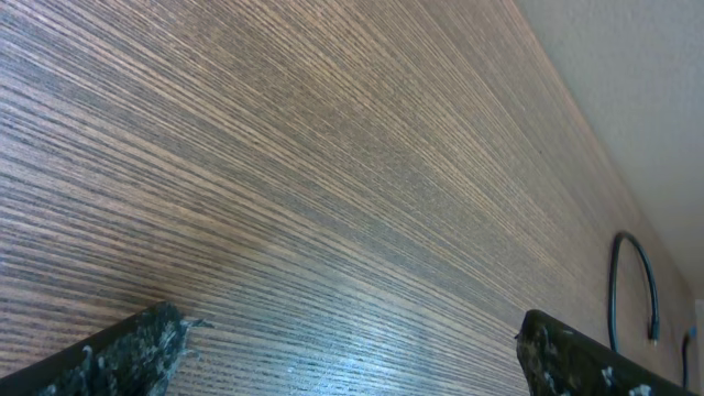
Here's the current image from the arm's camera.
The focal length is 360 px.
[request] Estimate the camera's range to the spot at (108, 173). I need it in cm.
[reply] 9.5
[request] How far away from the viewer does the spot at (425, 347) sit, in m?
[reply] 0.168
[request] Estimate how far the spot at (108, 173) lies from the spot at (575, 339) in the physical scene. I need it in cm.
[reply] 12.0
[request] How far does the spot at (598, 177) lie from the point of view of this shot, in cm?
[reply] 36.6
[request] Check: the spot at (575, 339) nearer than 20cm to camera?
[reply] yes
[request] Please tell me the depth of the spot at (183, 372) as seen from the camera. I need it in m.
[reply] 0.101
